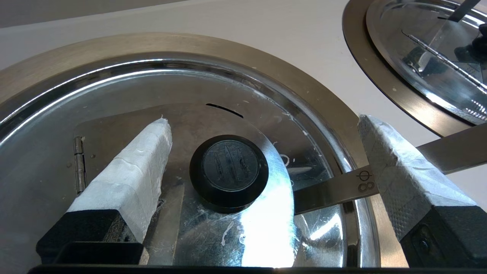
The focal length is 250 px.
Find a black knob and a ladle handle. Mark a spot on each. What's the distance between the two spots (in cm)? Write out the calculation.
Black knob: pixel (229, 170), depth ≈ 13.7 cm
Ladle handle: pixel (335, 190), depth ≈ 14.0 cm
Offset across the image ≈ 6.1 cm
Depth offset = 14.0 - 13.7 = 0.3 cm
Distance = √(offset across the image² + depth offset²) = √(6.1² + 0.3²) = 6.1 cm
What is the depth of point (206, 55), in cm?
20.8
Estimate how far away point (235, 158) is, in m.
0.141
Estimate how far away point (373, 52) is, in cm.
26.4
